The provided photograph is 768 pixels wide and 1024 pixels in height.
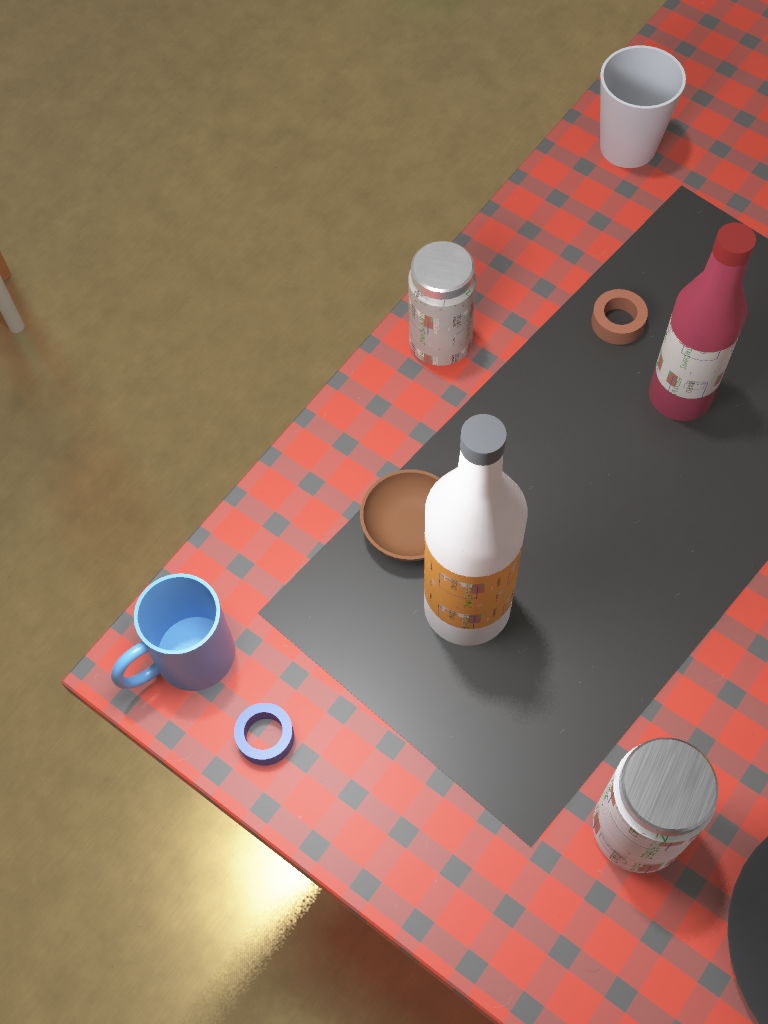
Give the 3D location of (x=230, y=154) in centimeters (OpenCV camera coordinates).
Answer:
(-30.7, -71.5, 250.6)

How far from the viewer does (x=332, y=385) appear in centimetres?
119.9

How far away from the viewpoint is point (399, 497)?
113.6 centimetres

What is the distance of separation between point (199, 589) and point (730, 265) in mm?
499

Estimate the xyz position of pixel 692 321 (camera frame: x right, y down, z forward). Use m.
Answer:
(0.258, -0.159, 1.047)

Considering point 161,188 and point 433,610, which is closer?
point 433,610

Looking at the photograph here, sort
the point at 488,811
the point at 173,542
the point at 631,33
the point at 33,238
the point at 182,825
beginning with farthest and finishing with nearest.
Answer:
the point at 631,33, the point at 33,238, the point at 173,542, the point at 182,825, the point at 488,811

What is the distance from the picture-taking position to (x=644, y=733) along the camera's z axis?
1.04 meters

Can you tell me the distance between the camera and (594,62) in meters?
2.59

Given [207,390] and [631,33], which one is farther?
[631,33]

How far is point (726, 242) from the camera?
3.202 ft

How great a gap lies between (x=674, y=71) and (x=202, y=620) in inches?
28.10

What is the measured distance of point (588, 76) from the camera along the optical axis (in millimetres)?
2575

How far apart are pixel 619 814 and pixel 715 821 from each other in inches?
6.07

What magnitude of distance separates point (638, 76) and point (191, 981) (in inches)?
53.56

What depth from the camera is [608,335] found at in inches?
47.34

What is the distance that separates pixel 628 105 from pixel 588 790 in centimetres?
65.6

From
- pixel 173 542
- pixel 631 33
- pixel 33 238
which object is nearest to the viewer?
pixel 173 542

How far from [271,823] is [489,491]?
347 mm

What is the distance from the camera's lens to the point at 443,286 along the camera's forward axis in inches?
43.24

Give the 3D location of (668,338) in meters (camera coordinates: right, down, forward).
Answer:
(0.249, -0.152, 1.095)

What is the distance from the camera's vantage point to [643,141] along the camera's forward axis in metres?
1.27
